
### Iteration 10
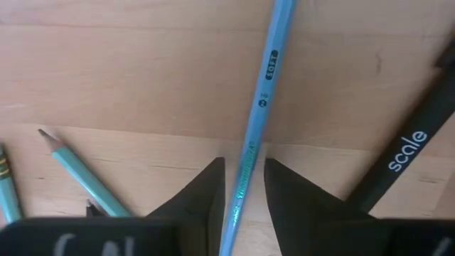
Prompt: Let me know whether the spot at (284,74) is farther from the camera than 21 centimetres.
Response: no


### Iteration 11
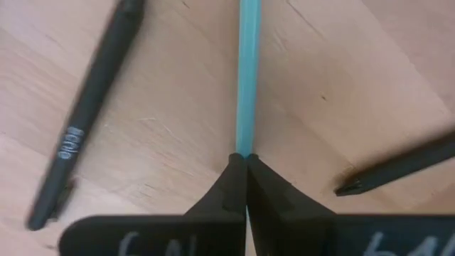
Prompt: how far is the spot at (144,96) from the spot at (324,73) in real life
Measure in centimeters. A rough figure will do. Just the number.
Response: 8

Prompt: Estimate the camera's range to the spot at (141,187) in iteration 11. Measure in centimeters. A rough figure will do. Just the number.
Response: 12

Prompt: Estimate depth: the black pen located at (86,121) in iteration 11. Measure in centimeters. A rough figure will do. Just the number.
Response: 10


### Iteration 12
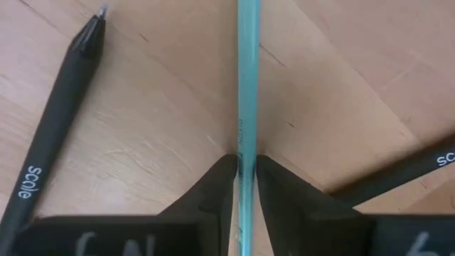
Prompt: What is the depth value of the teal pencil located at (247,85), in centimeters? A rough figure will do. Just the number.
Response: 9


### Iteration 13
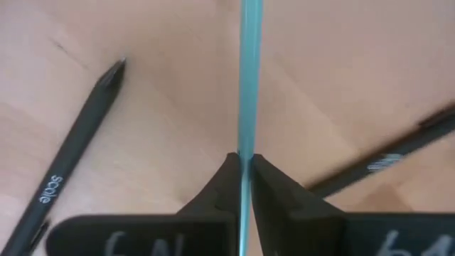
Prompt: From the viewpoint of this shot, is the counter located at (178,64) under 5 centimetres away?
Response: no

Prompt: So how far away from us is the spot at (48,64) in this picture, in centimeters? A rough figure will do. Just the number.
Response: 10

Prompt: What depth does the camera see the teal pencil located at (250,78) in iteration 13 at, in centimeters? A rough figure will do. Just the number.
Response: 11

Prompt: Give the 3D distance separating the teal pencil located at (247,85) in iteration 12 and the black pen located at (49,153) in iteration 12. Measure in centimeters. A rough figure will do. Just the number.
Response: 8

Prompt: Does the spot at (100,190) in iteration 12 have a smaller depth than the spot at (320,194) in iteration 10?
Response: no

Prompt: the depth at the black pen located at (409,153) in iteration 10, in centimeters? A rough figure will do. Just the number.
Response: 9

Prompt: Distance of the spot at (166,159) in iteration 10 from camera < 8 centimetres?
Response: no

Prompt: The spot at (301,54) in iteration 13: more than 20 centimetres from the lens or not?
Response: no

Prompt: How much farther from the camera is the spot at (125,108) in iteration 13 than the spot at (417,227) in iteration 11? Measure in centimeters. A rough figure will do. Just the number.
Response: 8

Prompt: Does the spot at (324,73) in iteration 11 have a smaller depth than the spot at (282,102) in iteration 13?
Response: yes

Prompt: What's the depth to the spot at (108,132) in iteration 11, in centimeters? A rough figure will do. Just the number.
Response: 11

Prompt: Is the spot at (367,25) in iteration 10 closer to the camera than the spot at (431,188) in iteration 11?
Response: yes

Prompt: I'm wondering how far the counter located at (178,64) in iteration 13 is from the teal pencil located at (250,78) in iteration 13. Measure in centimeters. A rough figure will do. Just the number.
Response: 4

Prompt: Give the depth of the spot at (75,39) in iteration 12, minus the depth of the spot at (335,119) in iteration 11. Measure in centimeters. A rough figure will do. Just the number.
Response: -3

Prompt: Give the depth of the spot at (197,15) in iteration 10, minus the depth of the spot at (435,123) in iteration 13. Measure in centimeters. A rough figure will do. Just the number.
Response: -5

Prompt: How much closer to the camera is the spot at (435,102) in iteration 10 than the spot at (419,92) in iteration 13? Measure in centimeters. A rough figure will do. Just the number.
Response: 5

